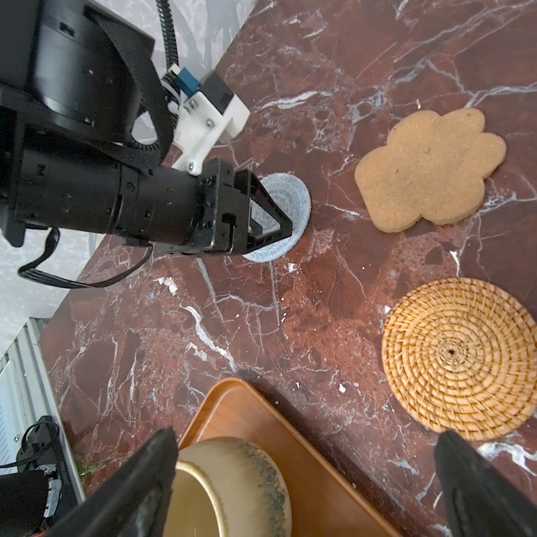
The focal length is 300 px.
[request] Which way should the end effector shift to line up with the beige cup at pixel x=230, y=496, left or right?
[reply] Should be left.
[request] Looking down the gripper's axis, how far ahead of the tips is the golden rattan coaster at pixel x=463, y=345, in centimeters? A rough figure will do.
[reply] Around 11 cm forward.
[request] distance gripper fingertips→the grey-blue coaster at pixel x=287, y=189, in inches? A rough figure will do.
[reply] I estimate 11 in.
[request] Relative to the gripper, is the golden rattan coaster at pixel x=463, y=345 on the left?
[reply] No
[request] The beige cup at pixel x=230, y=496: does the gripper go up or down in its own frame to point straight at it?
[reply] You'd move down.
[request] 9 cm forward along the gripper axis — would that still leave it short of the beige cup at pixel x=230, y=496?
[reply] No
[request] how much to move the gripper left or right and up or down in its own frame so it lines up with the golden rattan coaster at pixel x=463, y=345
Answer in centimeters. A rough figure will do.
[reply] Go 12 cm right and 6 cm down.
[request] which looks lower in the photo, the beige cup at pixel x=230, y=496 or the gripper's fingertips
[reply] In the photo, the beige cup at pixel x=230, y=496 appears lower than the gripper's fingertips.
